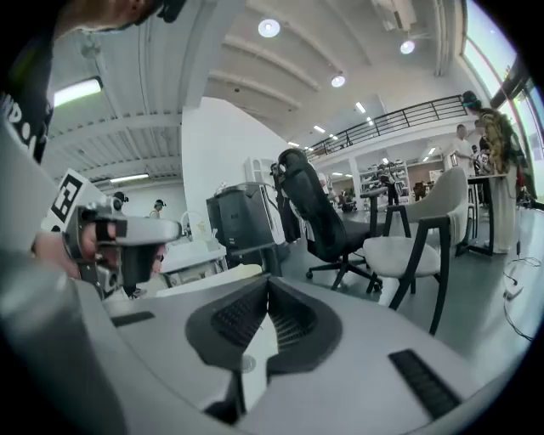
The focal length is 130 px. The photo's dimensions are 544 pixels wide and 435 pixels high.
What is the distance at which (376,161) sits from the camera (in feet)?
14.87

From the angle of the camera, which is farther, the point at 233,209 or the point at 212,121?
the point at 212,121

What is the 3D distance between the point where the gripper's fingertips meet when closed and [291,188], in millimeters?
792

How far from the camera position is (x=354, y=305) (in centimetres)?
5.9

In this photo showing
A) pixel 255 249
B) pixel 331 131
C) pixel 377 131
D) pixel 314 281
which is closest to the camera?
pixel 255 249

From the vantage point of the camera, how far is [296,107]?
521.3 cm

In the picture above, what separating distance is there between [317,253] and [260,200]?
865 mm

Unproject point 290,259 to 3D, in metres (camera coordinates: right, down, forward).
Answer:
(0.246, 0.590, 1.619)

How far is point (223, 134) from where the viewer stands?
95.20 inches

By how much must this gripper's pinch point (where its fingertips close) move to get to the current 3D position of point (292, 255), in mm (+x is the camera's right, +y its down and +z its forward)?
(304, 515, 1621)

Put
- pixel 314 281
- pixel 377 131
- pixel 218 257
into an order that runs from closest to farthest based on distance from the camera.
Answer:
pixel 218 257 → pixel 314 281 → pixel 377 131

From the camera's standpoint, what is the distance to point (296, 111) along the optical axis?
220.14 inches

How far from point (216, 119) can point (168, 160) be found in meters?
1.81

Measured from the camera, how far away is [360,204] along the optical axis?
4.51m

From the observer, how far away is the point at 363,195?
691 millimetres

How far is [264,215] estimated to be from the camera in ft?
4.83

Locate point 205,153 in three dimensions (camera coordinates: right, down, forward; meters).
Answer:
(-0.886, -0.822, 1.515)

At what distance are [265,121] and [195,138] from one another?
6056mm

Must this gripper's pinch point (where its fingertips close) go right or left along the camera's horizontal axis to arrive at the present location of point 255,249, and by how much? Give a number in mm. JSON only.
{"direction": "left", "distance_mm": 26}

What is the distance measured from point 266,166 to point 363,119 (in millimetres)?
5903

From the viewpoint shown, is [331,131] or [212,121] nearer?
[212,121]

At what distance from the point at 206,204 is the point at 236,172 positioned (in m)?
1.28

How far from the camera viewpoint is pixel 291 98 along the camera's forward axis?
4.79 m

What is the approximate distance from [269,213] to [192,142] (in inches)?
54.52

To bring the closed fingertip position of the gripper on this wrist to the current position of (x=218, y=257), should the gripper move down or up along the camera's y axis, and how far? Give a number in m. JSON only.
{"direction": "down", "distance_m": 0.260}

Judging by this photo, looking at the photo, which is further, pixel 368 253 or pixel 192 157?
pixel 192 157

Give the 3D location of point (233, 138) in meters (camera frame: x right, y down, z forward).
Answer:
(-0.850, -1.691, 2.561)
